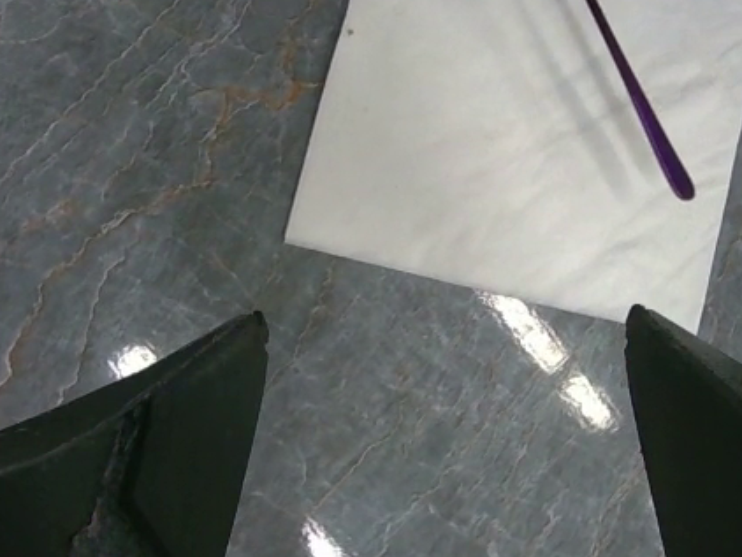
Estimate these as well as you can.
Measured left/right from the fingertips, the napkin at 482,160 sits 0.6 in right.
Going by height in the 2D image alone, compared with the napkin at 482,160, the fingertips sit lower.
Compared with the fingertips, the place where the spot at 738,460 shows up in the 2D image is lower.
